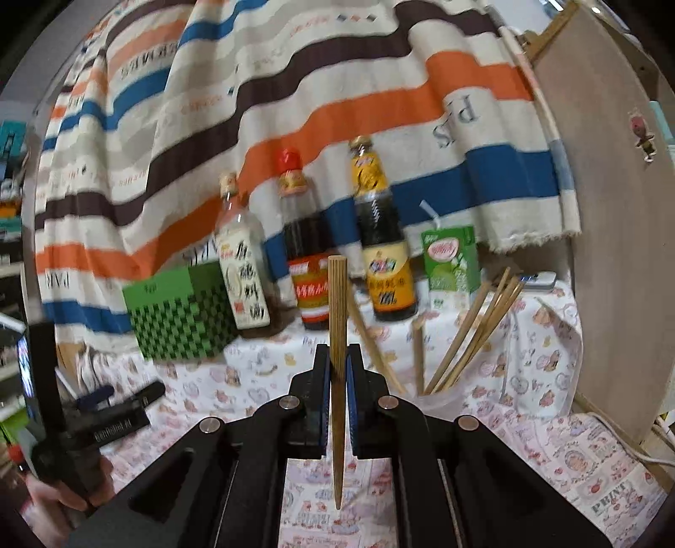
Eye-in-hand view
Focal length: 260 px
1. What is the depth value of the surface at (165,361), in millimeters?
371 mm.
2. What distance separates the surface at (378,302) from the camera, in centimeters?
33.2 cm.
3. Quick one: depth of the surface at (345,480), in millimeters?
236 mm.
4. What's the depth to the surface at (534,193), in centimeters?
23.8 cm.
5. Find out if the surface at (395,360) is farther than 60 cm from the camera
No.
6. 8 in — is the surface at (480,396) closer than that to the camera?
No.
